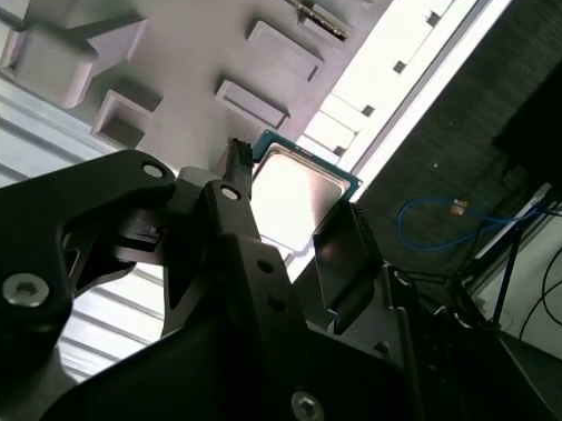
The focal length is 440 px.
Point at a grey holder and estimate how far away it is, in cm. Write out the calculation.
Position in the image: (52, 61)
Endpoints: (71, 29), (79, 103)
Span in the image = √((79 - 71)² + (103 - 29)²) = 74 px
Actual span ≈ 3.4 cm
Distance from the camera = focal length × actual span / span in the image = 440 × 3.4 / 74 = 20.2 cm
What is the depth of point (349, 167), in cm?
37.7
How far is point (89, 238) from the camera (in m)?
0.09
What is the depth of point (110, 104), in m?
0.30
